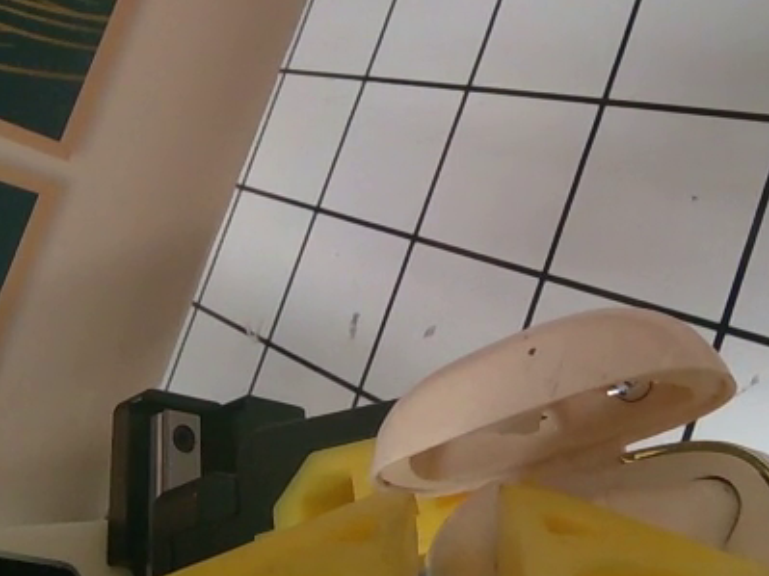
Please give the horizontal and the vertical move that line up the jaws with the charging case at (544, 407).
right 1.1 cm, up 1.1 cm
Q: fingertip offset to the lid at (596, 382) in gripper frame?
right 1.7 cm, up 1.7 cm, forward 0.6 cm
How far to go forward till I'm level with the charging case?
0.9 cm
